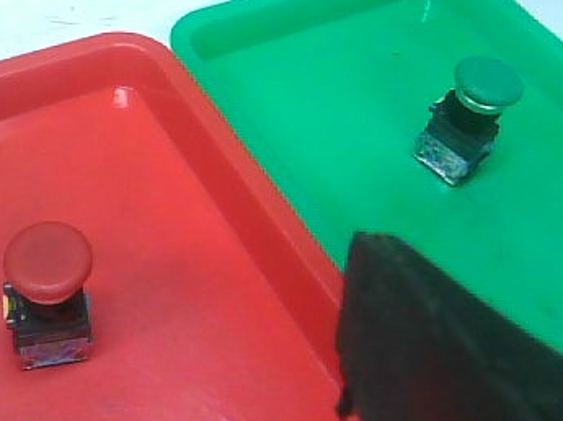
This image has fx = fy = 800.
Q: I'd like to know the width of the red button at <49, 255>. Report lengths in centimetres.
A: about 3.6 centimetres
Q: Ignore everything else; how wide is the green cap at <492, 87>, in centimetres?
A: about 3.6 centimetres
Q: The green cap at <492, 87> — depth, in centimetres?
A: about 45.0 centimetres
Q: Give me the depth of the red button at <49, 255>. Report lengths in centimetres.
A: about 34.4 centimetres
